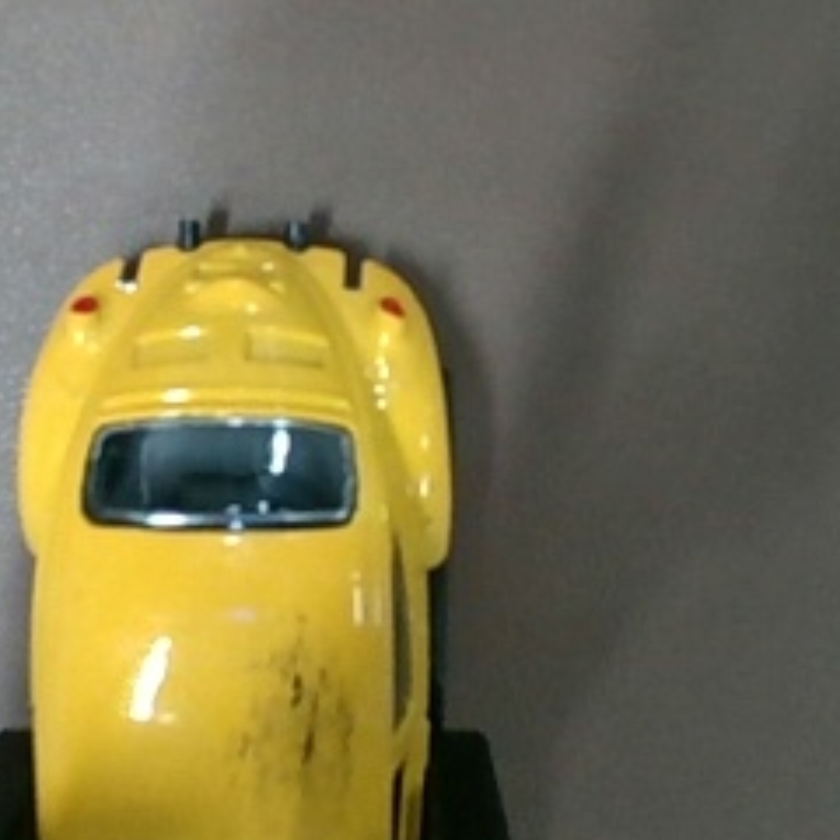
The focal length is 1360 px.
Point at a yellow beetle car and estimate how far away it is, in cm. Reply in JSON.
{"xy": [236, 435], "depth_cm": 13.5}
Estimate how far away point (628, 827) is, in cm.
16.3
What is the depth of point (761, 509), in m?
0.159
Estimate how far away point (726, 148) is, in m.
0.154
